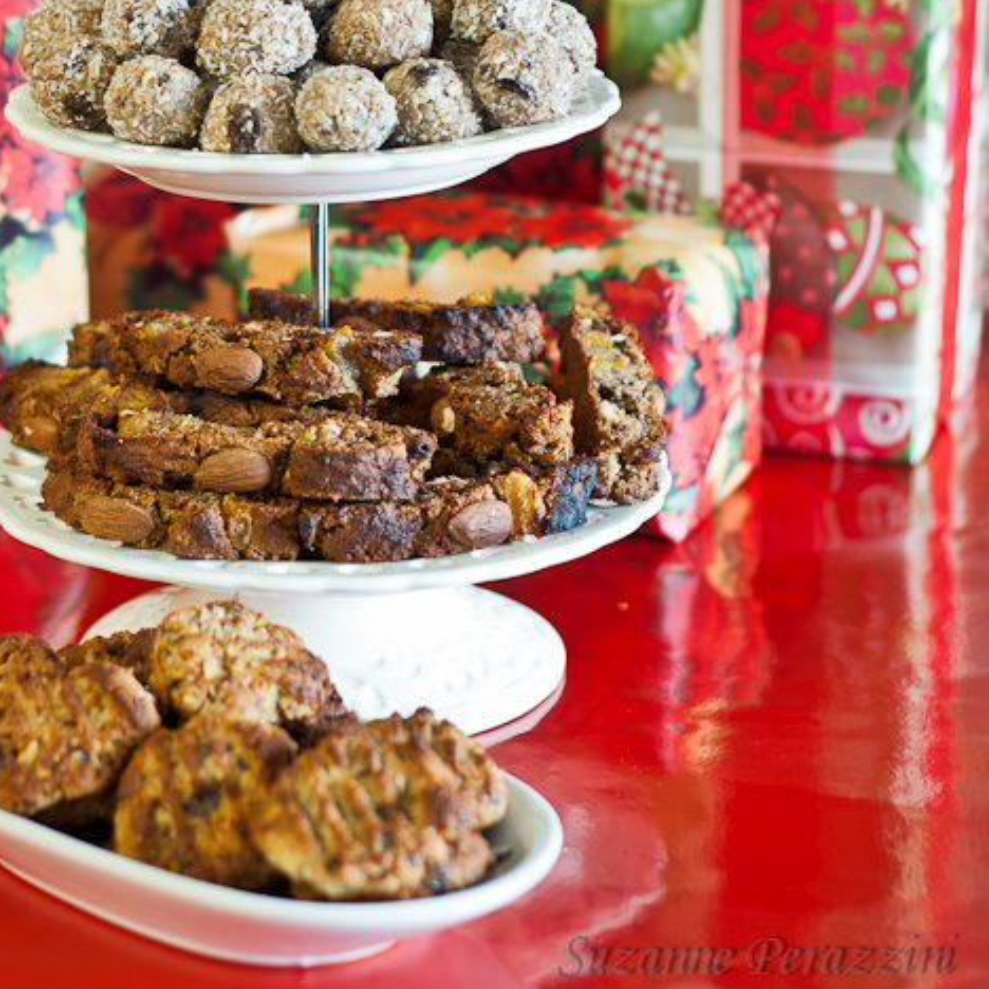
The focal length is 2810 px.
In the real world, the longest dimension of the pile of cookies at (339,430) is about 0.221m.
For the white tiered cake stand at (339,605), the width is 0.222m.
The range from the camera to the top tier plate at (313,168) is 0.890m.
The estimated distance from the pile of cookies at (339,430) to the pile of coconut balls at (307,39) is 0.129m.
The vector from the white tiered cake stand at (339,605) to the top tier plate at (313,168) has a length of 0.182m.
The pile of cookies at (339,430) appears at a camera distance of 0.931m.
